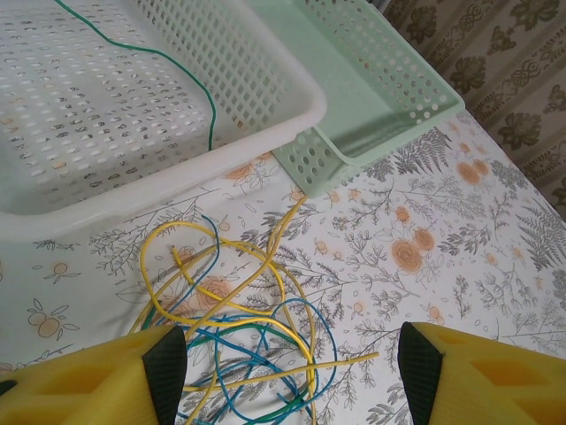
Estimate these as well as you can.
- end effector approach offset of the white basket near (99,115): 26.1 cm
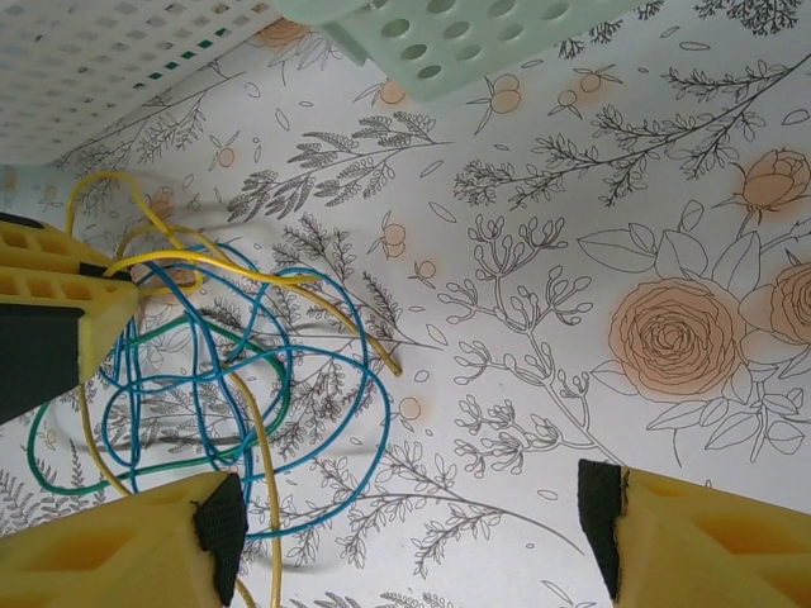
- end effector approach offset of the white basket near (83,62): 15.1 cm
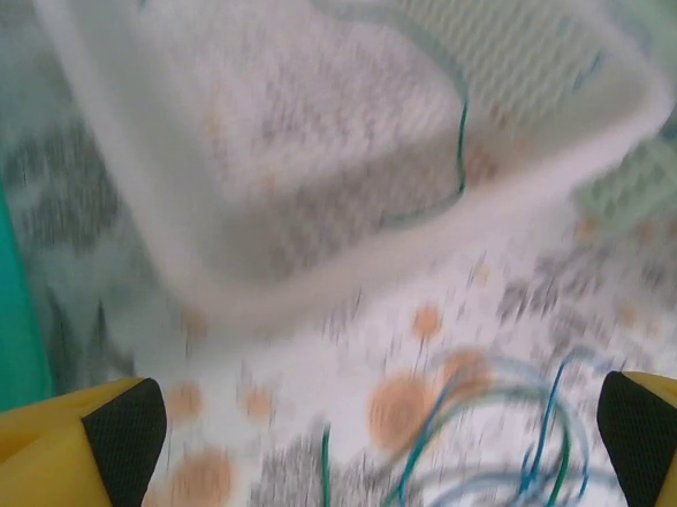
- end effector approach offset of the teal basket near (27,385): 8.6 cm
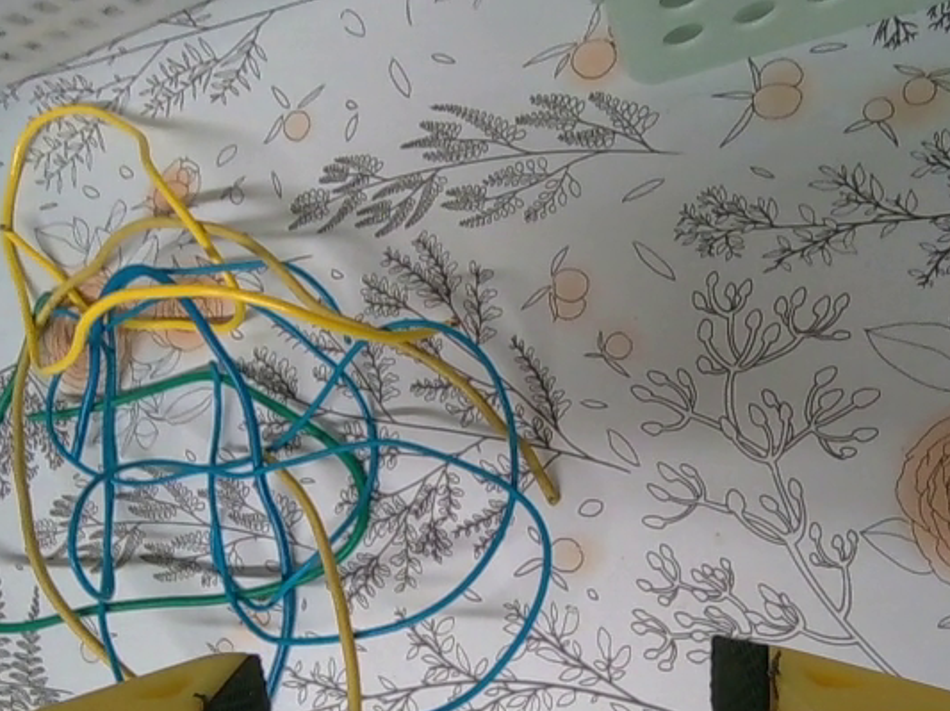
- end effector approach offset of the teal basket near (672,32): 10.1 cm
